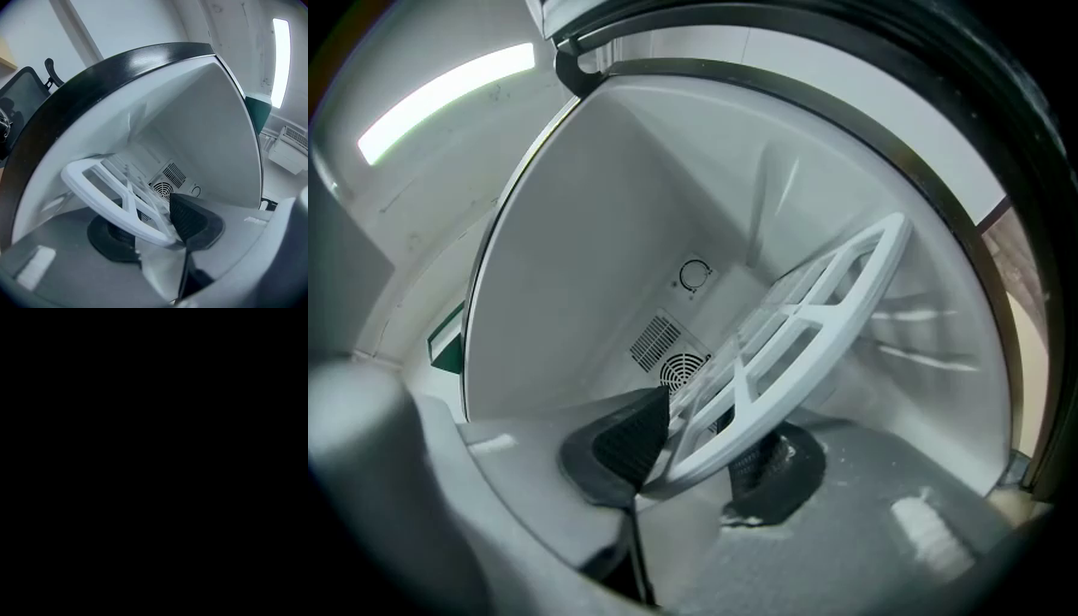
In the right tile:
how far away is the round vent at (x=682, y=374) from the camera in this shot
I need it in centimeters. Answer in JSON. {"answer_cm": 24.1}
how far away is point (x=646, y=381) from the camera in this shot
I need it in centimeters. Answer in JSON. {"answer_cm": 26.6}
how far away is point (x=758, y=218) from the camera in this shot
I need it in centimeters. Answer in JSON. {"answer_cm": 9.9}
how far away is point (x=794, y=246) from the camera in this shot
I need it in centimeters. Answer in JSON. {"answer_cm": 9.7}
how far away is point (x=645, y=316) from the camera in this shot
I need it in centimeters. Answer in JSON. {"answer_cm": 26.8}
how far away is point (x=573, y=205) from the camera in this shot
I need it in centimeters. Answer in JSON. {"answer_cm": 10.3}
